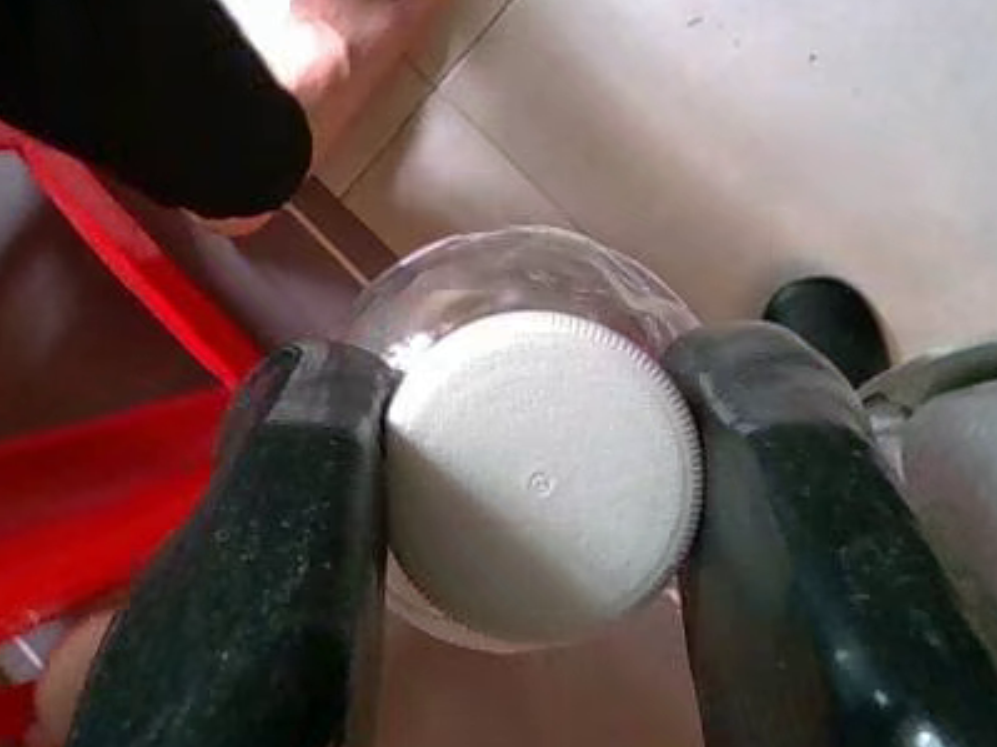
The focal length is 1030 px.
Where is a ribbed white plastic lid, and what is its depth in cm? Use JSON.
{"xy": [545, 468], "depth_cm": 8.5}
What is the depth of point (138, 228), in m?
0.707
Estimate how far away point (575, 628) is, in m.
0.087
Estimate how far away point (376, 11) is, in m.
0.654
